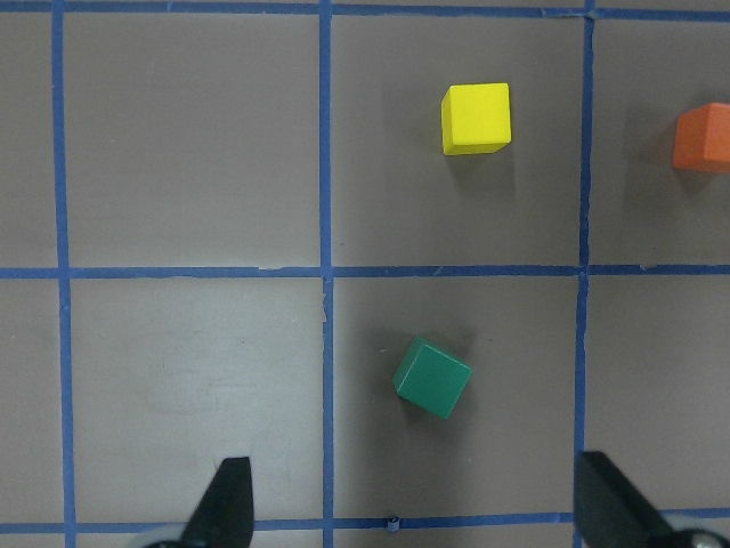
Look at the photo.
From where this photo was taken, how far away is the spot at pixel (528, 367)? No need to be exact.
Close to 501 mm.
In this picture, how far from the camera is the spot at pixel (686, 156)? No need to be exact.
476 mm.
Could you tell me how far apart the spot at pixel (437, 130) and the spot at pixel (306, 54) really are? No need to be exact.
approx 138 mm
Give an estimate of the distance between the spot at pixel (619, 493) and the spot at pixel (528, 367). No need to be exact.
The distance is about 395 mm.
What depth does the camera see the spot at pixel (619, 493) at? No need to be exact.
The spot at pixel (619, 493) sits about 120 mm away.
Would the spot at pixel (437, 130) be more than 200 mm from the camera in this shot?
yes
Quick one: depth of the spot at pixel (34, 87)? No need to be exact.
Depth: 472 mm.
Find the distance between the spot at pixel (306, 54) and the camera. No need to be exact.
About 481 mm.
